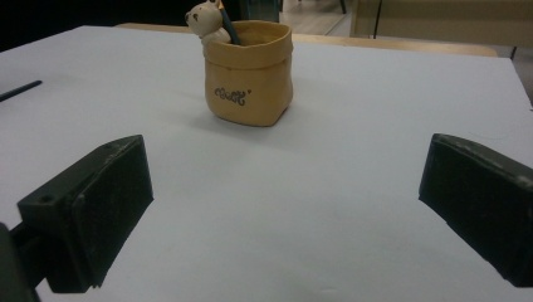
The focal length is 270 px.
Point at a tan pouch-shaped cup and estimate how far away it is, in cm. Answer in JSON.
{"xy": [249, 82], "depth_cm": 22.8}
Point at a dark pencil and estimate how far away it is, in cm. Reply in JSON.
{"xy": [28, 86], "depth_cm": 38.0}
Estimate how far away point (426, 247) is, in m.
0.15
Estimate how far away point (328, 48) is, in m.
0.40
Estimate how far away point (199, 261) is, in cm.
15.9
